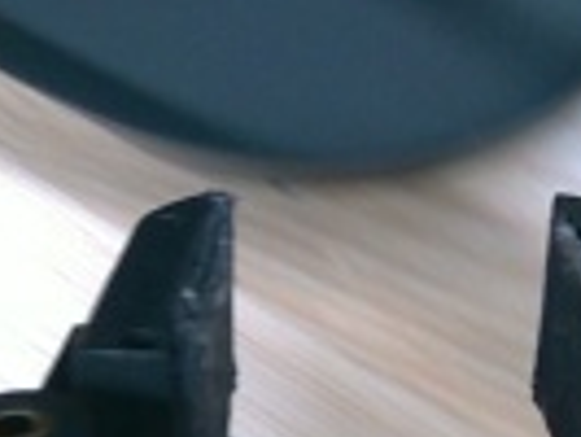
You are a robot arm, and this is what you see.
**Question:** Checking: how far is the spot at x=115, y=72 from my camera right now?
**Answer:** Approximately 171 mm

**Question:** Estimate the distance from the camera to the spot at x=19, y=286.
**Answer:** Approximately 170 mm

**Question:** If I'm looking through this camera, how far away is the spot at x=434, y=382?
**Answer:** Approximately 163 mm

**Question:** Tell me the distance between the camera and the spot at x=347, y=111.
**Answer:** Approximately 167 mm

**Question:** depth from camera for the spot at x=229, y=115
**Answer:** Approximately 169 mm

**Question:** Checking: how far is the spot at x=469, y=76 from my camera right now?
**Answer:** Approximately 165 mm

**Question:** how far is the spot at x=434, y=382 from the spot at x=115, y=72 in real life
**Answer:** Approximately 78 mm

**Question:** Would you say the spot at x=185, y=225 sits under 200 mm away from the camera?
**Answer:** Yes

